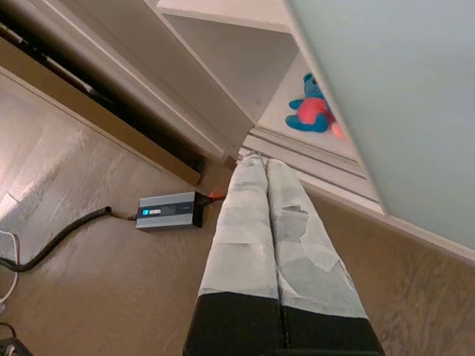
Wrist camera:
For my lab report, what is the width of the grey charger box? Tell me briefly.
The estimated width of the grey charger box is 0.111 m.

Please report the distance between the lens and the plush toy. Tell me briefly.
In this image, the depth of the plush toy is roughly 0.920 m.

